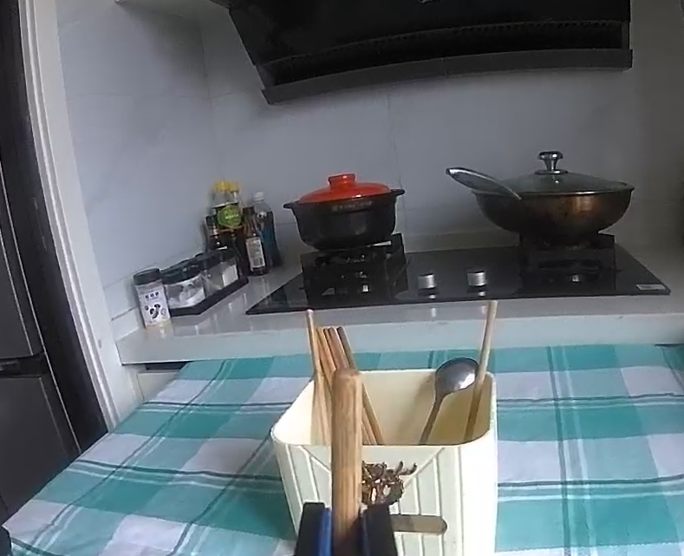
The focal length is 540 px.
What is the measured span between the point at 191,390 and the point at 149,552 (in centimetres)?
39.6

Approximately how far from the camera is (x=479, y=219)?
130.8cm

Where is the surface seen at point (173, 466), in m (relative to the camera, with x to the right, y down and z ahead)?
(-0.205, 0.222, 0.592)

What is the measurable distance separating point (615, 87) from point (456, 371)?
1.059 m

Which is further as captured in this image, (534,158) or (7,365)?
(534,158)

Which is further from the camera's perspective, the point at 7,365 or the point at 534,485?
the point at 7,365

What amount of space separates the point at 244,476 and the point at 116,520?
152 mm

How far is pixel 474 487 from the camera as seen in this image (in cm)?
33.5

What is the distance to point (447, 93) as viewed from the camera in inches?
49.47

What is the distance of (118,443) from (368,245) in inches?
25.08

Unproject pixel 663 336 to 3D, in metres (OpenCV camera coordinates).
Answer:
(0.480, 0.067, 0.690)

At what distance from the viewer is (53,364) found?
37.96 inches

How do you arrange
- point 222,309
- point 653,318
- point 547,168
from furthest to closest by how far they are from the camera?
point 222,309
point 547,168
point 653,318

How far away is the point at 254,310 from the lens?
100.6 centimetres

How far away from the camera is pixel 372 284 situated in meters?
1.050

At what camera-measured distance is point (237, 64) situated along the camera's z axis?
1.381 m

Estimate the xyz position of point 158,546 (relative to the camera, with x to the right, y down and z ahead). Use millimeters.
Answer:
(-179, 250, 442)

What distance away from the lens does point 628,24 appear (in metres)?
0.978

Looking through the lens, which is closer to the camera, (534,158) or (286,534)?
(286,534)

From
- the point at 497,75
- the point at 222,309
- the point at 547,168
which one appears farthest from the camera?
the point at 497,75

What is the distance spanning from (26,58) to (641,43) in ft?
4.382

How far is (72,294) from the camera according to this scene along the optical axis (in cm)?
89.6

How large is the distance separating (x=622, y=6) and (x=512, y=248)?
2.112 ft
